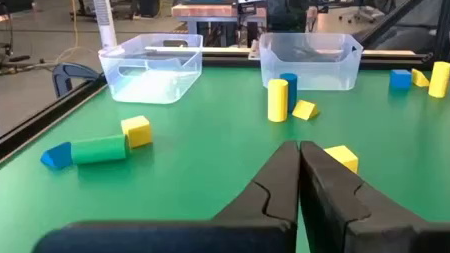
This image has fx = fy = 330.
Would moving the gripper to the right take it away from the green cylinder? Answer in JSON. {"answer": true}
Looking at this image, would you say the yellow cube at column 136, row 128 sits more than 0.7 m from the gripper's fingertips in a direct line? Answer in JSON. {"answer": false}
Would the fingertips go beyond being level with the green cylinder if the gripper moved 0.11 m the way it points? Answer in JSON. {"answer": false}
